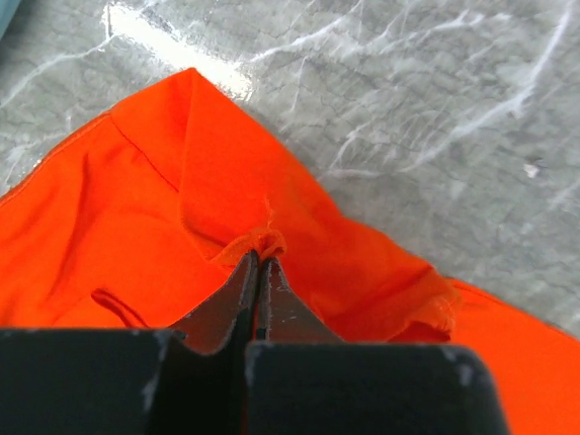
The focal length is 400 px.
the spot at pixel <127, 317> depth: 0.222 m
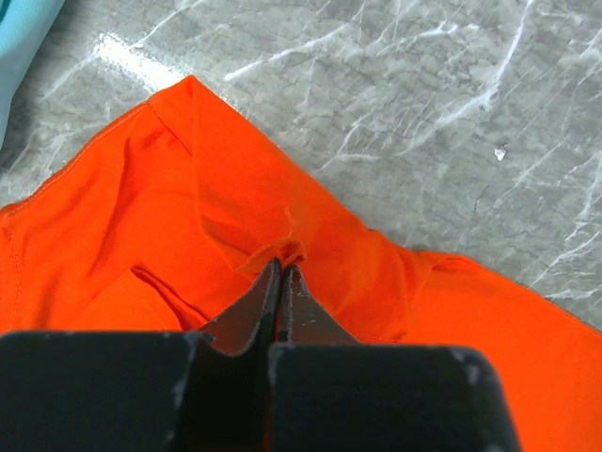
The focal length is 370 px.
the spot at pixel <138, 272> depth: 0.223 m
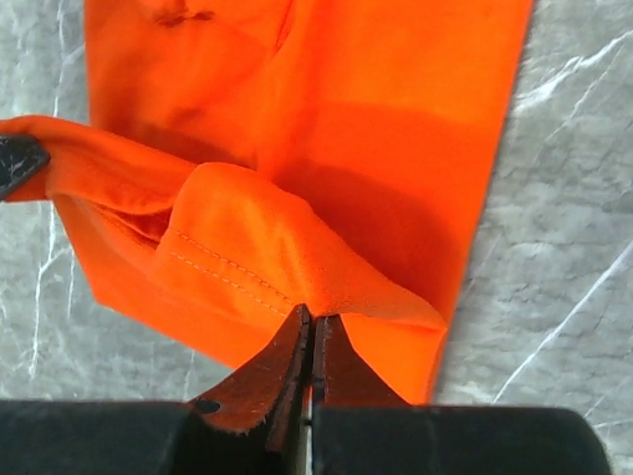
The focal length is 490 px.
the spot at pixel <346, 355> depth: 0.100 m
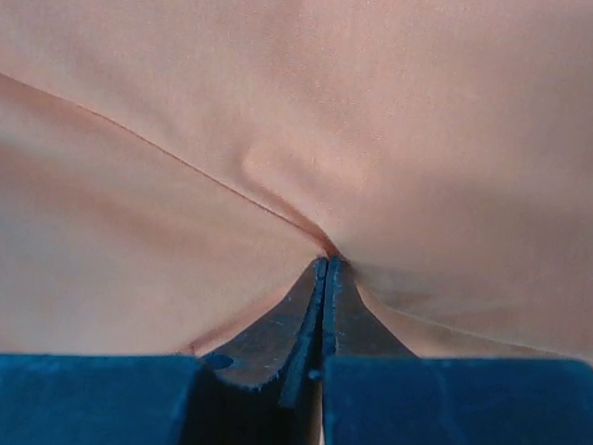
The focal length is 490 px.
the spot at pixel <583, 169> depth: 0.125 m
